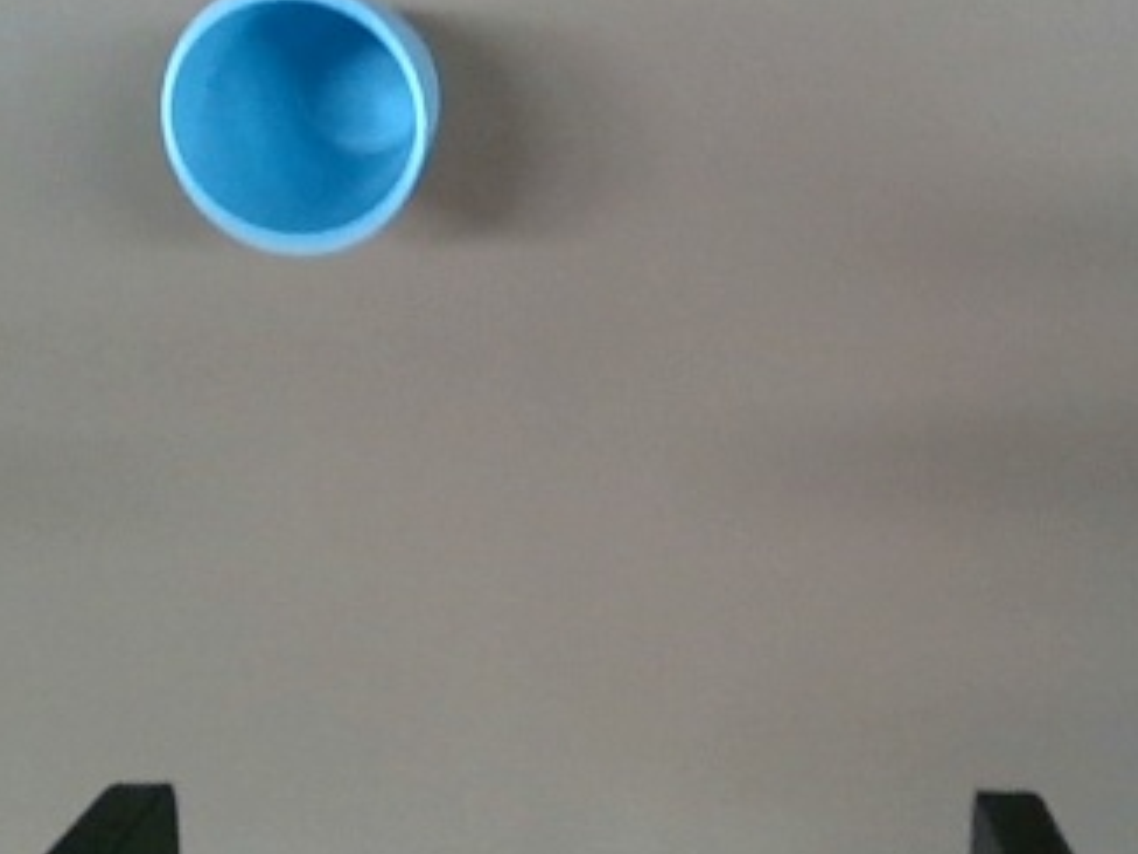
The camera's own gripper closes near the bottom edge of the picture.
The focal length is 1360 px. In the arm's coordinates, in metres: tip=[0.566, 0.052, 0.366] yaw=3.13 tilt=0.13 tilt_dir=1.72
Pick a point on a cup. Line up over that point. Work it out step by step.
Cup: pixel (299, 85)
Spot straight below the gripper: (619, 248)
Error right in the picture ≈ -0.115 m
Error up in the picture ≈ 0.064 m
Picture right, in the arm's axes = (cos(yaw), sin(yaw)) = (cos(3.13), sin(3.13)) = (-1.000, 0.012)
Picture up, in the arm's axes = (-sin(yaw), cos(yaw)) = (-0.012, -1.000)
Move = error right × picture right + error up × picture up = -0.115 × (-1.000, 0.012) + 0.064 × (-0.012, -1.000) = (0.114, -0.065) m
Target = tip + move = (0.566, 0.052) + (0.114, -0.065) = (0.680, -0.013) m
Distance to move = √(0.114² + (-0.065)²) = 0.131 m
Lined up before moving (within 0.02 m)? 0.131 ≥ 0.02, so no
